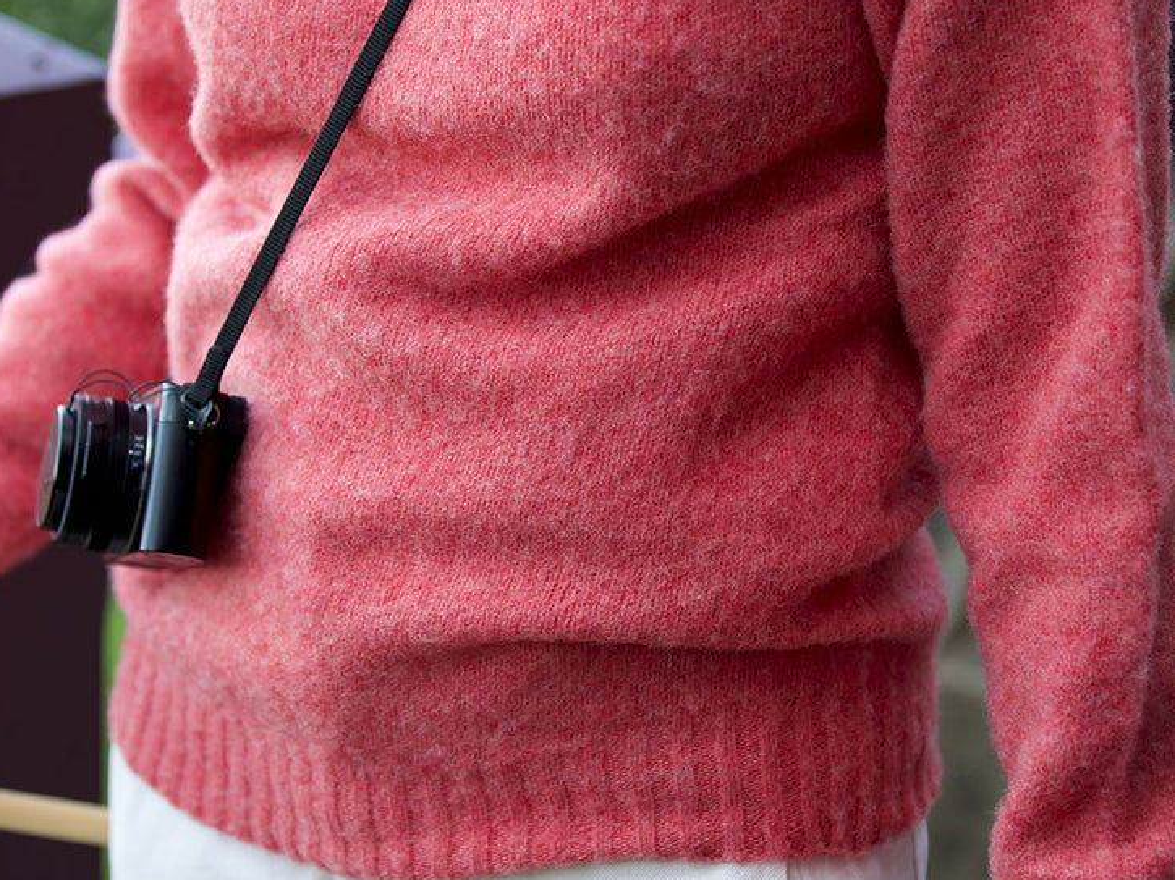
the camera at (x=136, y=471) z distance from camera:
1372 millimetres
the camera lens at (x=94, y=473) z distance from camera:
1373 millimetres
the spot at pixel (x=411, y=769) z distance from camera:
1316 millimetres
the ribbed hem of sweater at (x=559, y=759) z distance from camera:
1292 millimetres
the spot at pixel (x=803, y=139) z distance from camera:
1254 millimetres
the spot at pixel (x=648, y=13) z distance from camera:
1227 millimetres
